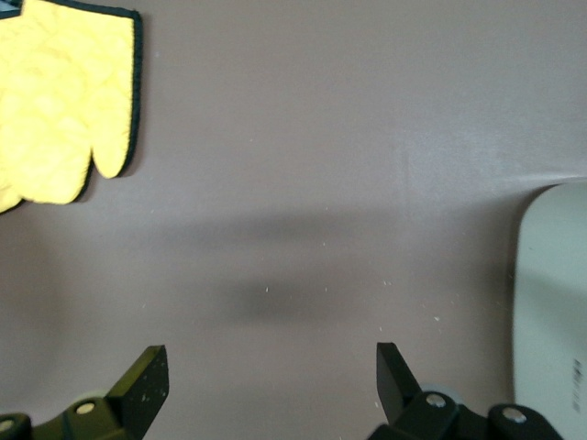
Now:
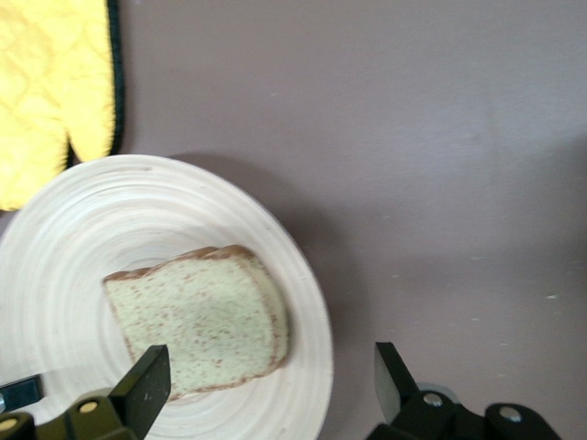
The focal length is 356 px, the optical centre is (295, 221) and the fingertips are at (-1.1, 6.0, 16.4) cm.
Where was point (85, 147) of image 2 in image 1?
[104, 161]
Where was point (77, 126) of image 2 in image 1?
[99, 145]
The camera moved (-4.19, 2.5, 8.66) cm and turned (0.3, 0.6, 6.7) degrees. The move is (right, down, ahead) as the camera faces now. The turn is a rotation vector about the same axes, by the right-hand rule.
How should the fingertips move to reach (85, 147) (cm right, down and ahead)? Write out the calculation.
Same point in image 1: (104, 161)
Lens distortion: small
Corrected for the turn = (104, 161) rotated by (-0.3, -0.6, -6.7) degrees = (94, 186)
Disparity in y = 186 - 147 = 39 px
Pixels from centre = 186 - 221 = -35 px
Depth = (focal length * move down - pixels from centre * move ahead) / disparity = (356 * 2.5 - (-35) * 8.66) / 39 = (890 - (-303.1)) / 39 = 1193.1 / 39 = 30.6 cm
Right of the camera: about -18.3 cm
Down from the camera: about -6.4 cm
Offset = (right, down, depth) - fingertips = (-18.3, -6.4, 30.6) - (-1.1, 6.0, 16.4) = (-17.2, -12.4, 14.2) cm
If I closed now, would that point be between the fingertips? no
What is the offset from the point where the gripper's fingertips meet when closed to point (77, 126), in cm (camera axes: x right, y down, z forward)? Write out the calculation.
Same point in image 1: (99, 145)
Lens distortion: small
Corrected for the turn = (99, 145) rotated by (-0.3, -0.6, -6.7) degrees = (87, 170)
Disparity in y = 170 - 126 = 44 px
Pixels from centre = 170 - 221 = -51 px
Depth = (focal length * move down - pixels from centre * move ahead) / disparity = (356 * 2.5 - (-51) * 8.66) / 44 = (890 - (-441.66)) / 44 = 1331.66 / 44 = 30.3 cm
Right of the camera: about -18.8 cm
Down from the camera: about -8.1 cm
Offset = (right, down, depth) - fingertips = (-18.8, -8.1, 30.3) - (-1.1, 6.0, 16.4) = (-17.7, -14.1, 13.9) cm
If I closed now, would that point be between the fingertips? no
